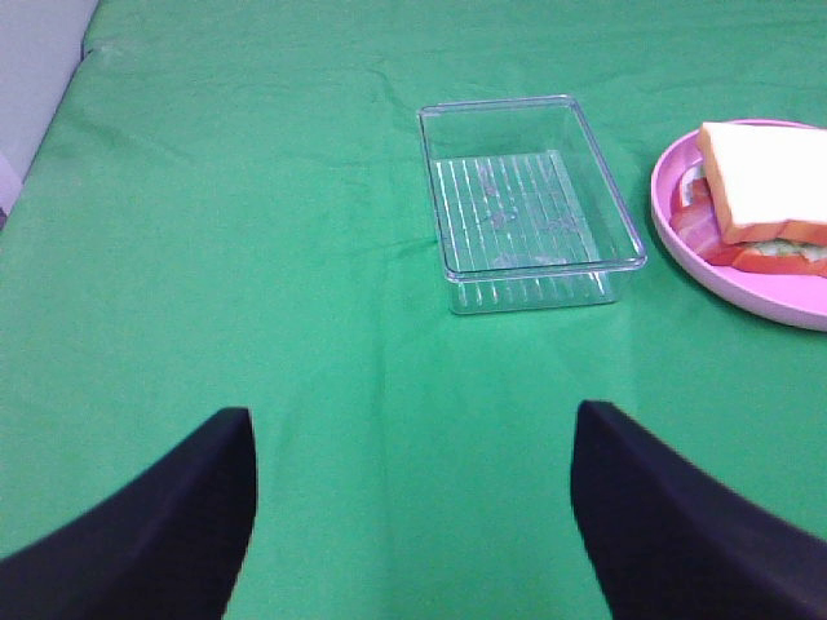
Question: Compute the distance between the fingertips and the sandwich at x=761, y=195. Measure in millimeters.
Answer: about 415mm

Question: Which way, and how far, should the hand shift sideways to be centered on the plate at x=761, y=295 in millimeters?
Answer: right: 233mm

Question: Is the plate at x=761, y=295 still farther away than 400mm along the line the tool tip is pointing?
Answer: nope

